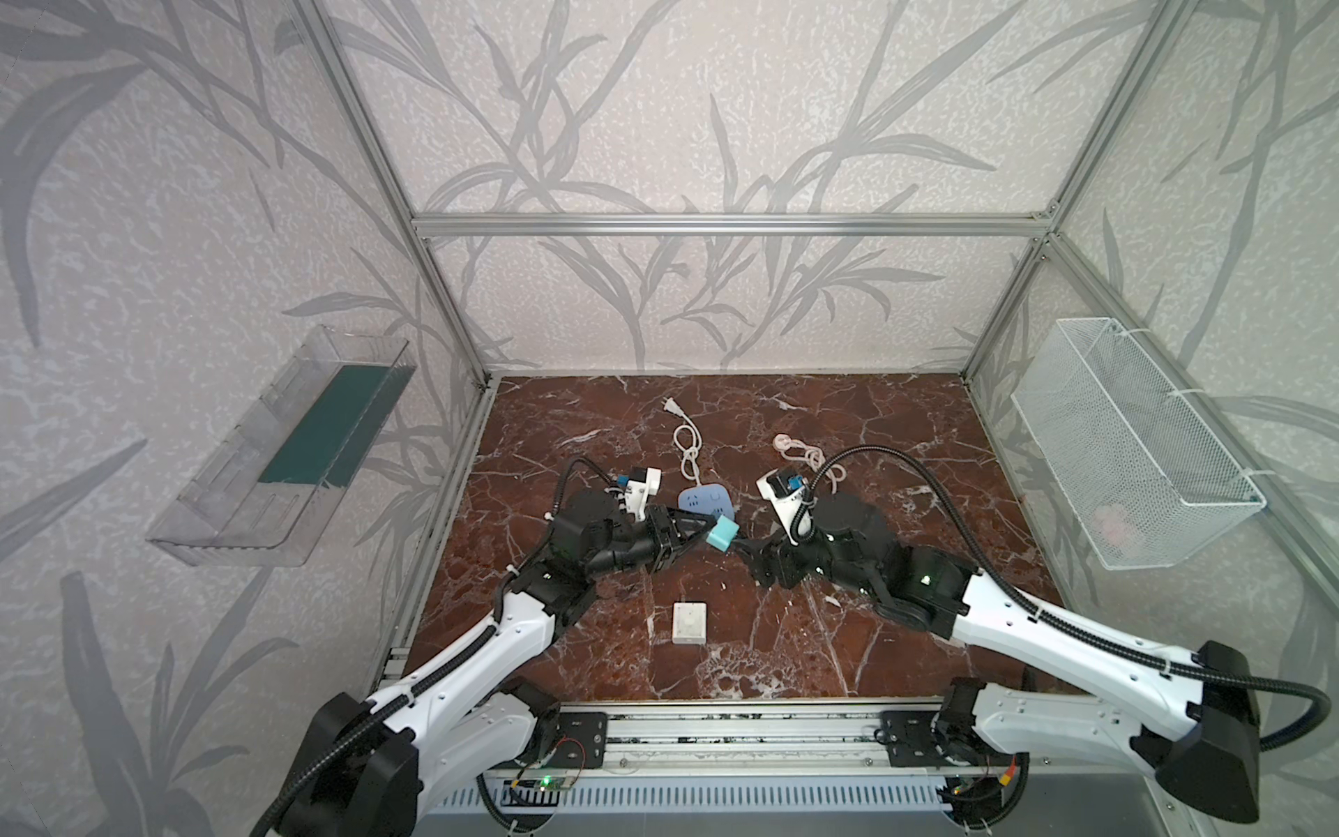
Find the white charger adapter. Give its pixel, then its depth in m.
(690, 627), 0.835 m
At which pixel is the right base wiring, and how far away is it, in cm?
(978, 801), 72.8 cm
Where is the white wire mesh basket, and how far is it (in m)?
(1159, 500), 0.624 m
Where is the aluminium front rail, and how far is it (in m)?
(872, 735), 0.737 m
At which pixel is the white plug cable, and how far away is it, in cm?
(687, 439), 111.5 cm
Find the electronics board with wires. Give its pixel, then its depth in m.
(544, 782), 0.721 m
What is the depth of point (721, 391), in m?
1.21
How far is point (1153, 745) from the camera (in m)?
0.46
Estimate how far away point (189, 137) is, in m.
0.57
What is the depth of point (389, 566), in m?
0.93
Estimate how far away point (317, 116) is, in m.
0.76
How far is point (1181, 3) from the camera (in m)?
0.71
